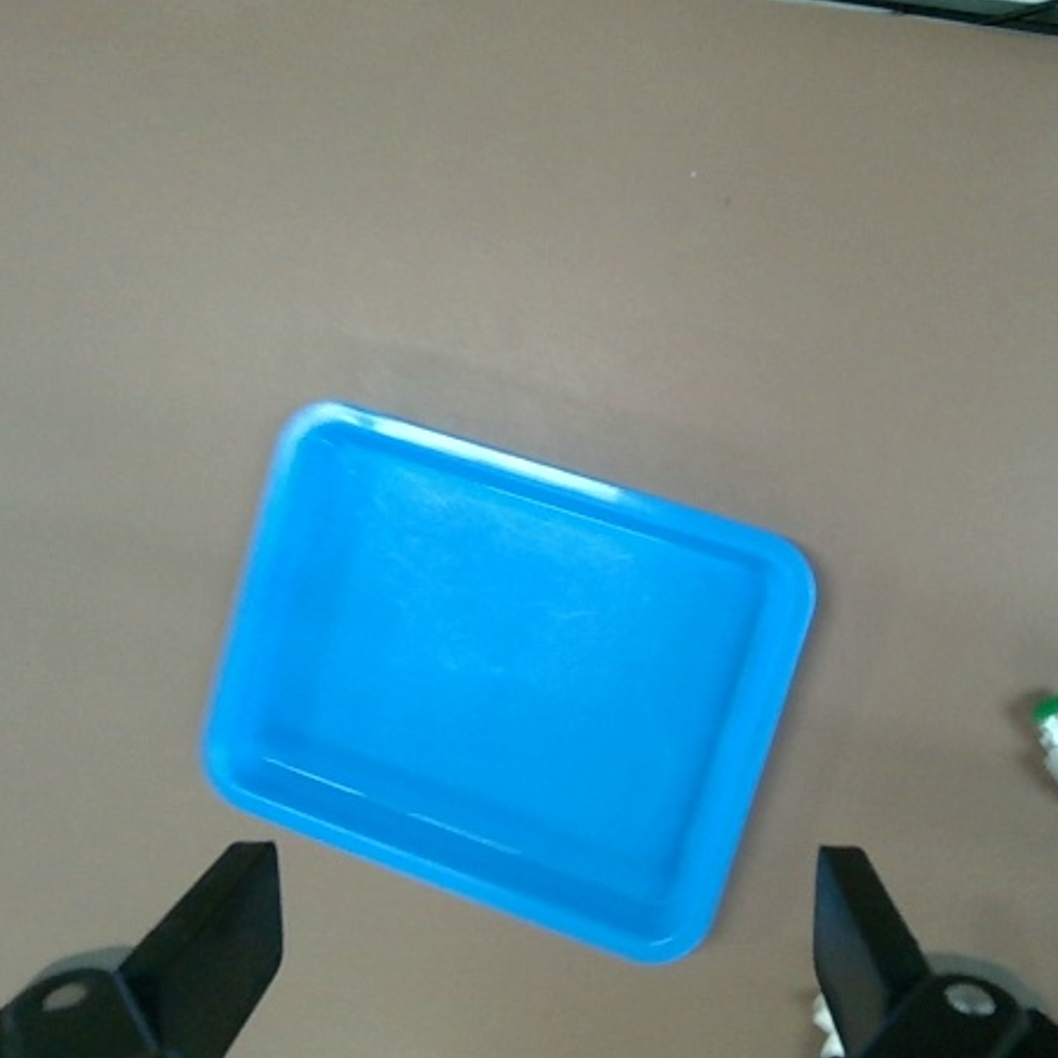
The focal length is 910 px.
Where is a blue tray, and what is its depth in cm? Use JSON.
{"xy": [506, 678], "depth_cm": 56.4}
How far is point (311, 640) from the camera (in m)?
0.584
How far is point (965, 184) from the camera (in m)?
0.508
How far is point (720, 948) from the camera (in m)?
0.551
